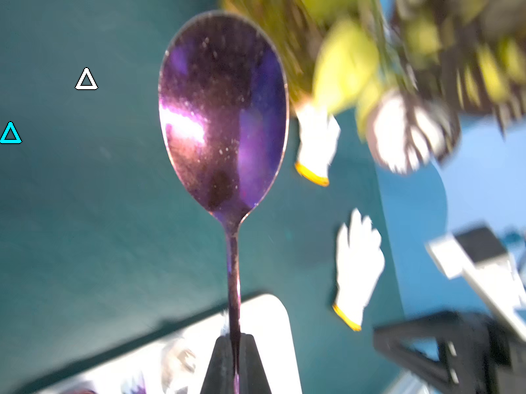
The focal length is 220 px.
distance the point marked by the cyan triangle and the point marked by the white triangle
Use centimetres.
8.3

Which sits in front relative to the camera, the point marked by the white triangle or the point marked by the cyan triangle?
point marked by the cyan triangle

